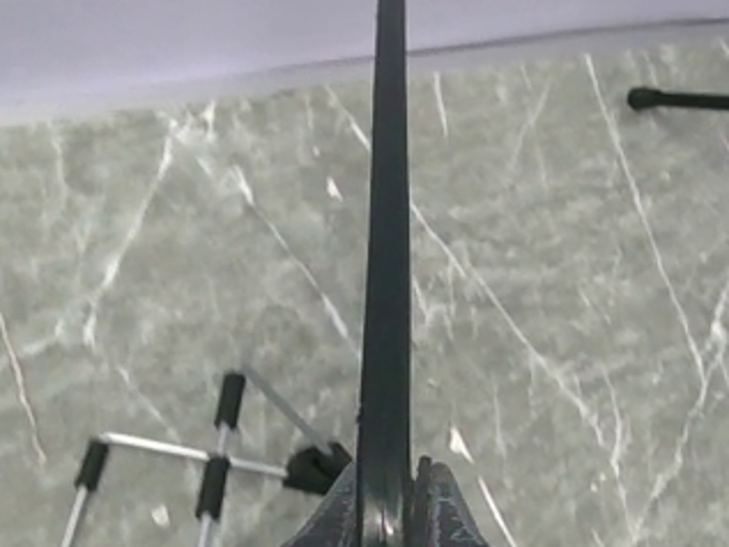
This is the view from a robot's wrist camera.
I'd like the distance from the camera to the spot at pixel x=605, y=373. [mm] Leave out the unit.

591

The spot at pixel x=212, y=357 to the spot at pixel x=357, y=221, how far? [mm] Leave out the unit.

144

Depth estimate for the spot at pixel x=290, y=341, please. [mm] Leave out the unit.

548

